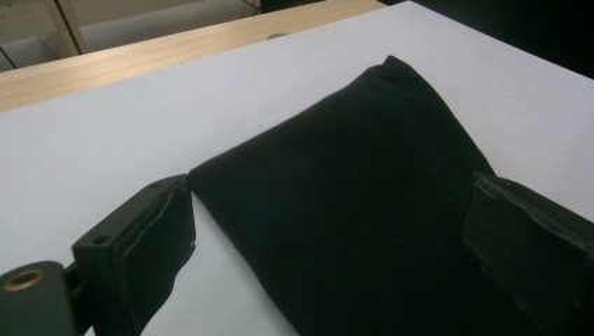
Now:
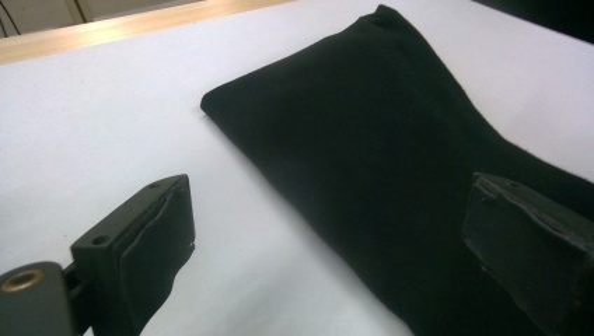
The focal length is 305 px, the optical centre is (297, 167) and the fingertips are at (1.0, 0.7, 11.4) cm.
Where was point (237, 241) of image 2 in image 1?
out of view
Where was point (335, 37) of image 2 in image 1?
[342, 93]
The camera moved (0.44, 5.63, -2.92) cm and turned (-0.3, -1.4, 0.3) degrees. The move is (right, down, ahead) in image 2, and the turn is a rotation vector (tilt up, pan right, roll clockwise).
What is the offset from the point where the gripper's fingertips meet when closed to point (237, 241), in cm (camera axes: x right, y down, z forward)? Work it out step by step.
In image 1: out of view, so can't triangulate
Depth: about 16.9 cm
Right of the camera = (x - centre x) * depth / focal length = (237 - 297) * 16.9 / 305 = -3.3 cm
Down from the camera = (y - centre y) * depth / focal length = (241 - 167) * 16.9 / 305 = 4.1 cm
Offset = (right, down, depth) - fingertips = (-3.3, 4.1, 16.9) - (1.0, 0.7, 11.4) = (-4.3, 3.4, 5.5) cm
Between the fingers? no
